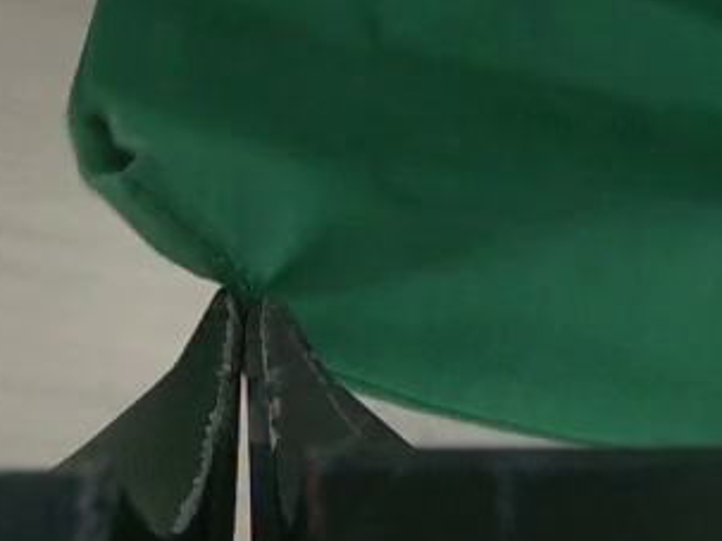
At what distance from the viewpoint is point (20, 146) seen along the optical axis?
0.33 meters

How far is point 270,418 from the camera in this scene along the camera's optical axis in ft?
0.31

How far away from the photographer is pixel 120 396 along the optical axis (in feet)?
1.25

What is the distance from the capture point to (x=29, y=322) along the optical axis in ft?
1.19

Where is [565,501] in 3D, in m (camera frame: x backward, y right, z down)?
(-0.035, 0.007, 0.008)

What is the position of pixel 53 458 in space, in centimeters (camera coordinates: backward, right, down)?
(-38.6, -12.8, 7.8)

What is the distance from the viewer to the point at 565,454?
0.04 m

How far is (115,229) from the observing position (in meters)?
0.35

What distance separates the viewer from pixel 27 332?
0.36 meters

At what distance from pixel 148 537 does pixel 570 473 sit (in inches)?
0.81

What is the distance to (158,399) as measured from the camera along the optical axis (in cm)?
10.0

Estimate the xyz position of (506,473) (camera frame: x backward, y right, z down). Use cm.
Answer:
(-3.6, 0.5, 0.7)

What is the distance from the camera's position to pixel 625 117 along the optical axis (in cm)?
29.6

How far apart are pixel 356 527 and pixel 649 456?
0.01 metres
